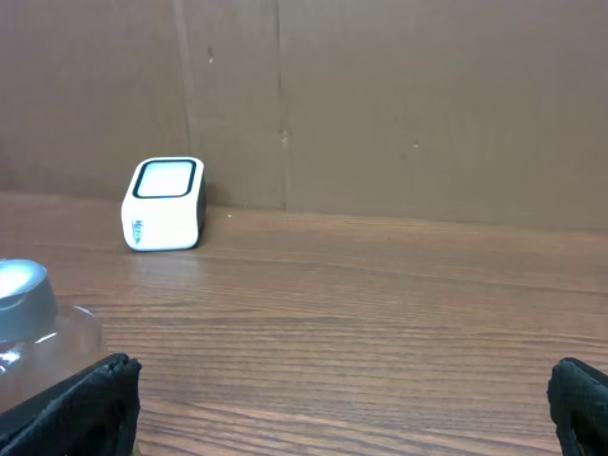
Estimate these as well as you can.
the bottle at (37, 340) distance along gripper axis:
6.9 centimeters
lateral correction for the bottle at (37, 340):
left: 13.9 centimeters
